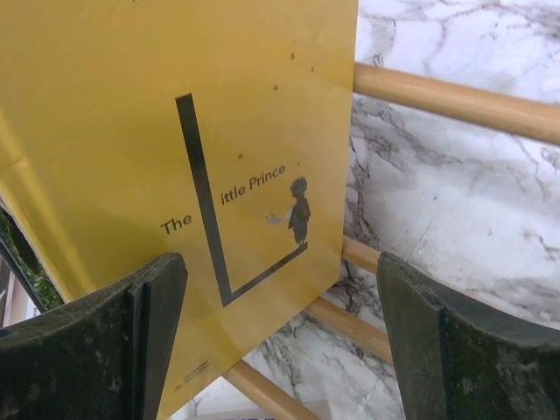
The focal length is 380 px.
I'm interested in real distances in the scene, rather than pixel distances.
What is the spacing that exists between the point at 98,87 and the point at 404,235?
232 millimetres

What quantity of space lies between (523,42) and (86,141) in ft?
0.989

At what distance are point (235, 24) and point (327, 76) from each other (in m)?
0.054

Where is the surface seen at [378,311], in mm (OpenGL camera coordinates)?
(73, -76, -279)

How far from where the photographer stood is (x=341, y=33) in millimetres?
160

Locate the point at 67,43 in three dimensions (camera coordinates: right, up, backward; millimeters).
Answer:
(-55, 43, -99)

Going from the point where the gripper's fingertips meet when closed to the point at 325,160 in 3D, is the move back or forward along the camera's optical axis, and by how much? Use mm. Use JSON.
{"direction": "forward", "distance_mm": 46}

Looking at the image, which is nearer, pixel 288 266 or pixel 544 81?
pixel 288 266

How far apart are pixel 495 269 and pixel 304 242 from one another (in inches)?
5.36

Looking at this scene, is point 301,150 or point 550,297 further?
point 550,297

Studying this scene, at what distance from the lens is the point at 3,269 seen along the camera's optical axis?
373mm

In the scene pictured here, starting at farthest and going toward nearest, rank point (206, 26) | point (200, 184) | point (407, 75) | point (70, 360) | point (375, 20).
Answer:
point (375, 20)
point (407, 75)
point (200, 184)
point (206, 26)
point (70, 360)

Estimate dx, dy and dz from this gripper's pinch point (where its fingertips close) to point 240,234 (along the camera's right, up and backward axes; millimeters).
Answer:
(-18, 8, -28)

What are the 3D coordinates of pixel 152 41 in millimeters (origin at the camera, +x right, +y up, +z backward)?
(-37, 50, -113)

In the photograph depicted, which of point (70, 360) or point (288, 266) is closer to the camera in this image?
point (70, 360)

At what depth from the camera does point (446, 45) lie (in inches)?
11.67

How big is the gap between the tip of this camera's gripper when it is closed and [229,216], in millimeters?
33

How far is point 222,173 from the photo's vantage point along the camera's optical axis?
15.3 cm

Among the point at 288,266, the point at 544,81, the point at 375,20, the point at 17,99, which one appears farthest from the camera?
the point at 375,20

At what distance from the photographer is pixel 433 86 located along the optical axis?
168mm

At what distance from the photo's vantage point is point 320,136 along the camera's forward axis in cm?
18.3

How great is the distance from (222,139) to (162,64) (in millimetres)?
36

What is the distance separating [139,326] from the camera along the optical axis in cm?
10.5

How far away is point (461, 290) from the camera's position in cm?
25.7

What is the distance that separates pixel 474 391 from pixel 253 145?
0.118 meters

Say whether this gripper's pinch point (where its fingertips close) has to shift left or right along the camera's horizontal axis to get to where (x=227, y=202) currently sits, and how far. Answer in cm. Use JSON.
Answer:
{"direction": "left", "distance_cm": 2.2}

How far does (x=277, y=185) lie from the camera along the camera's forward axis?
179 mm
